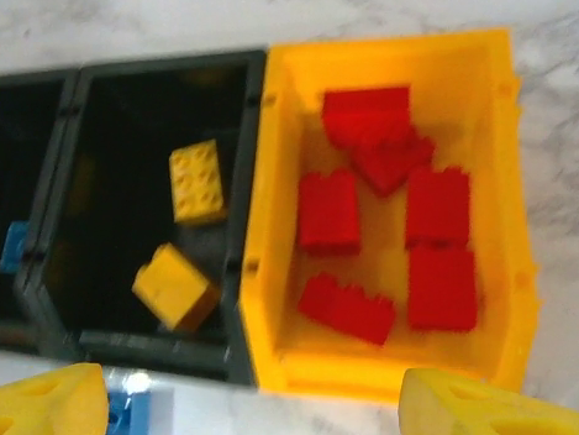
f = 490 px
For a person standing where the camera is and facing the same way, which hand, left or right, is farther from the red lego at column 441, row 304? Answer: left
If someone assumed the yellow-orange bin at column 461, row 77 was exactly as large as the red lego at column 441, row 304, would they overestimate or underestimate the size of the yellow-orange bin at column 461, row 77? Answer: underestimate
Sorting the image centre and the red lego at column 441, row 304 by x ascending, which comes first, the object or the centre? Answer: the centre
